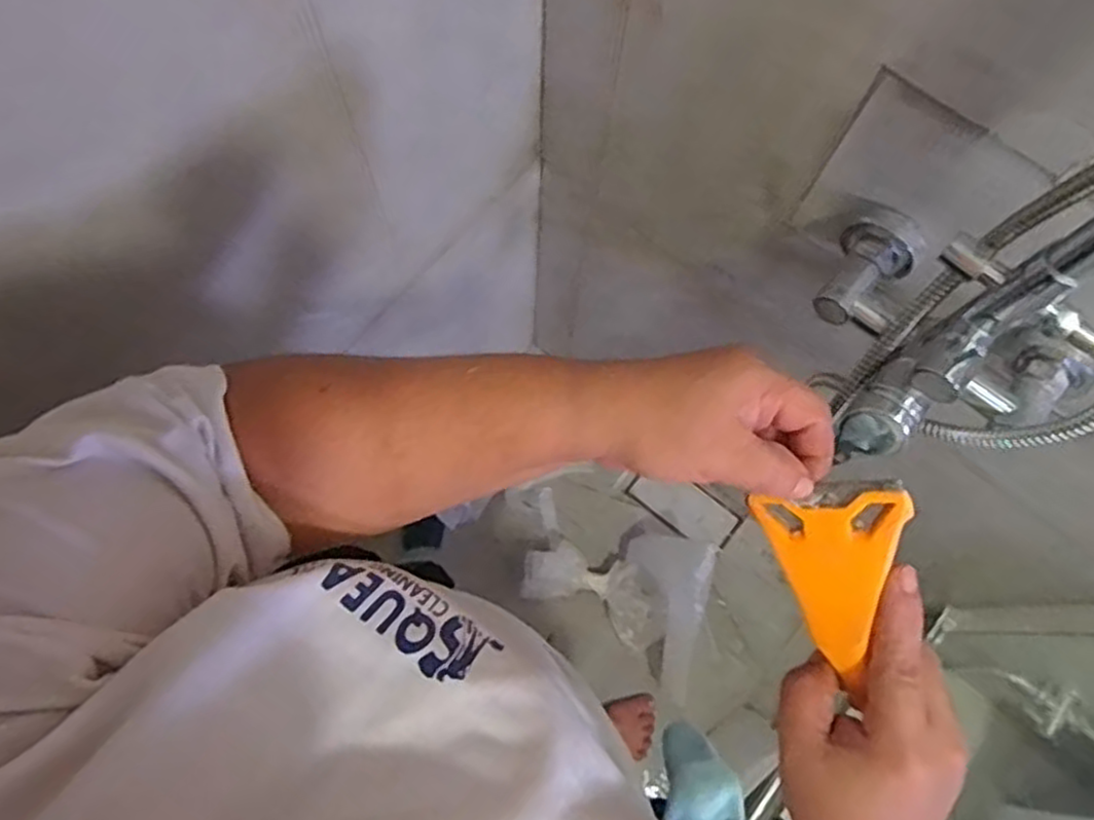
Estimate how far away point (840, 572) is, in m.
0.283
